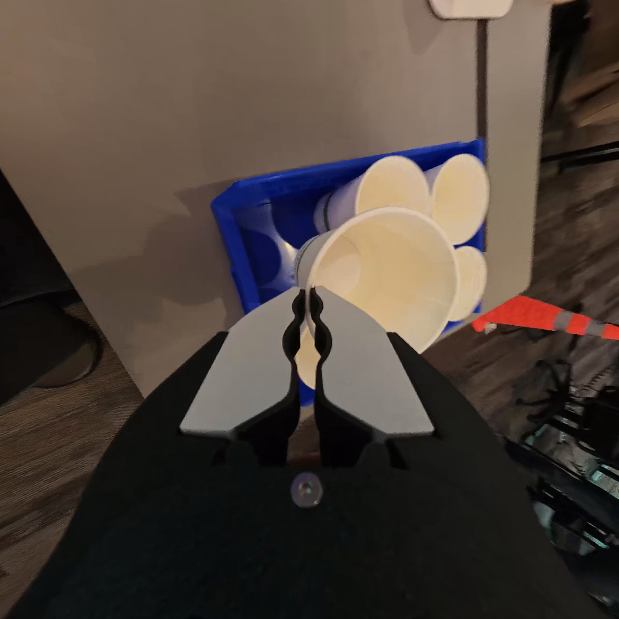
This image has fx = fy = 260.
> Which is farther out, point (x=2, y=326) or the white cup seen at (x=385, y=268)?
point (x=2, y=326)
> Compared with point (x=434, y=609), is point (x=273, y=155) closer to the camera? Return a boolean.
False
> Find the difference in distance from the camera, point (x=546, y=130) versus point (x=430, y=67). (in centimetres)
122.3
